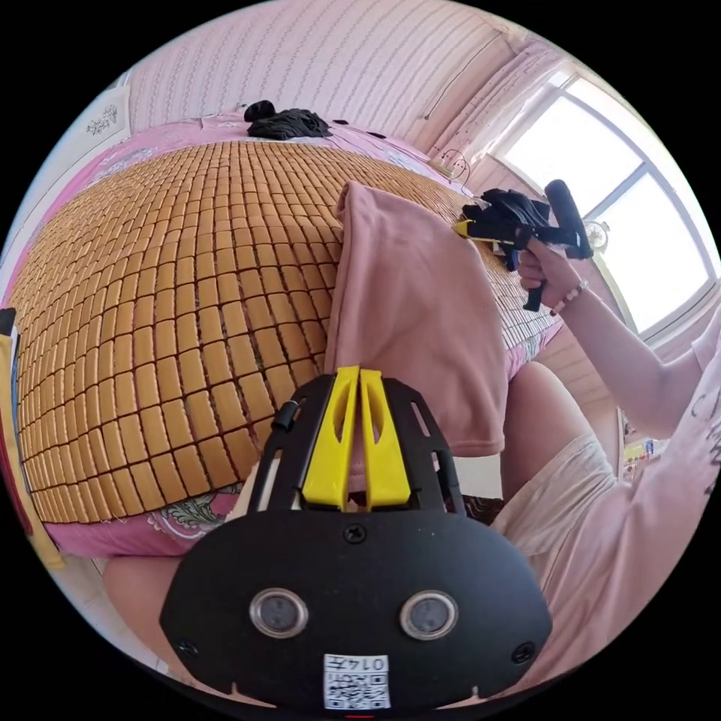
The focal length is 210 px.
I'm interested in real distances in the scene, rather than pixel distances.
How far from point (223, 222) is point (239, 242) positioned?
6.2cm

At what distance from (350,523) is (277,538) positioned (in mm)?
20

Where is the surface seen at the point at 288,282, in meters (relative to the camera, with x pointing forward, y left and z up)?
(0.229, 0.088, 0.101)

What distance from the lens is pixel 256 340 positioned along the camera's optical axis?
0.190 metres

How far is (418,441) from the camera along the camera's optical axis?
79 mm

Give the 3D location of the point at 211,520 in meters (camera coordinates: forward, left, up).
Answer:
(0.127, 0.133, -0.135)

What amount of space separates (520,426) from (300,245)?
49.8 cm

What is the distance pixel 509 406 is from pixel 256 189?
678mm

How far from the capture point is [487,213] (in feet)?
1.824

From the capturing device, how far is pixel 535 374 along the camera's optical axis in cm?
39.5

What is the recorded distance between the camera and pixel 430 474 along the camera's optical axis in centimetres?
6.6

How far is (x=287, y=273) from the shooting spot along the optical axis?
234mm

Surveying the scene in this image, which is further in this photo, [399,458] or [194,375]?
[194,375]

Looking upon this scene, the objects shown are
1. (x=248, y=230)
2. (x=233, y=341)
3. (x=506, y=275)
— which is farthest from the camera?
(x=506, y=275)

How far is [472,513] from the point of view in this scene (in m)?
0.292

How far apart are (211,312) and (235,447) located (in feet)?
0.440

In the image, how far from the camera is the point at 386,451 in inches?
2.96

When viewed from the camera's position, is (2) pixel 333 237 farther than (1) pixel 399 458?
Yes

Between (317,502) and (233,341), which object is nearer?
(317,502)

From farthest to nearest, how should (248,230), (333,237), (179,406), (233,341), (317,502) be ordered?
(333,237), (248,230), (233,341), (179,406), (317,502)

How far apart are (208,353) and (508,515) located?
1.442ft

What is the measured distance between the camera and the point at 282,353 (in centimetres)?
19.6

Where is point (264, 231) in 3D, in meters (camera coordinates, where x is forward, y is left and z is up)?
(0.243, 0.139, 0.191)
